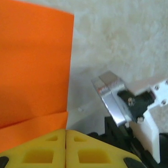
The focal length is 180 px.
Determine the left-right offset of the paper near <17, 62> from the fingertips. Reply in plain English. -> Relative to the jaws, the side-to-side position of the paper near <17, 62> is 4.0 cm to the left.
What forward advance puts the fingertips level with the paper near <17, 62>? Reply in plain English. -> Depth-wise, along the approach, the paper near <17, 62> lies in front of the fingers by 6.7 cm.
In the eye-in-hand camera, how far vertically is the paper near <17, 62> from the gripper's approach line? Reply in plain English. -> On the wrist cam picture, the paper near <17, 62> is away from where the fingers aim, vertically, by 1.5 cm up.
